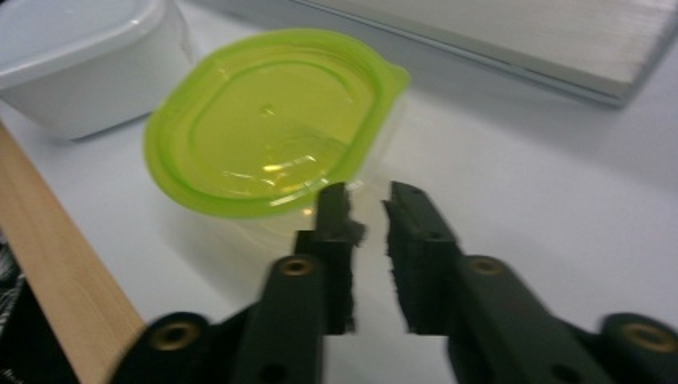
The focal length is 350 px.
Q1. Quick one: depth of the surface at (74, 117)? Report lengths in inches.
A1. I'd say 9.2 inches.

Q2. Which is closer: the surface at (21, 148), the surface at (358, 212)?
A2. The surface at (358, 212) is the nearer one.

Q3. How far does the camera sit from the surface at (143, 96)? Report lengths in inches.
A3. Maybe 9.4 inches.

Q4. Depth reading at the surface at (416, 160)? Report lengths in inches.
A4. It's 7.6 inches away.

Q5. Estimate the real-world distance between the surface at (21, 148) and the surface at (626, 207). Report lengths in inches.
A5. Close to 15.3 inches.

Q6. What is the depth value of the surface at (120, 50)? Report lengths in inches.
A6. About 8.2 inches from the camera.

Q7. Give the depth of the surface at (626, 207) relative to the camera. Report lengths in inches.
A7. Its depth is about 6.3 inches.

